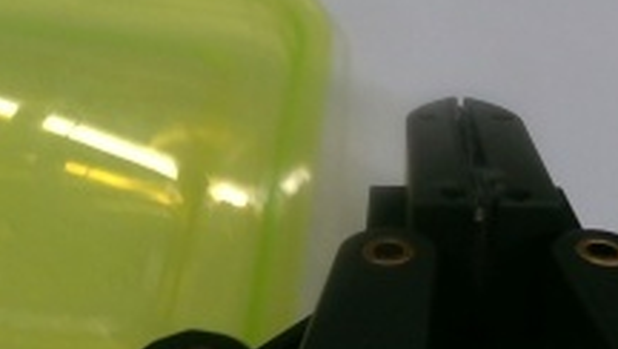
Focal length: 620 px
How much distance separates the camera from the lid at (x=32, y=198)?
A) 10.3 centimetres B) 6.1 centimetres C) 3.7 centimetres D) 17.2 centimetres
D) 17.2 centimetres

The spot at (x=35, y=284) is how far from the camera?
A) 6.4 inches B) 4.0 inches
A) 6.4 inches

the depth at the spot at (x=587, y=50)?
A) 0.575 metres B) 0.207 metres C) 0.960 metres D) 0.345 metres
B) 0.207 metres

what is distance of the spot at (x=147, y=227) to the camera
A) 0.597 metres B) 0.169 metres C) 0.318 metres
B) 0.169 metres

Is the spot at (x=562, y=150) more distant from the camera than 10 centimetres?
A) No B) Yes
B) Yes

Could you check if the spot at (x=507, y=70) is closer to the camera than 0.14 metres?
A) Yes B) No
B) No

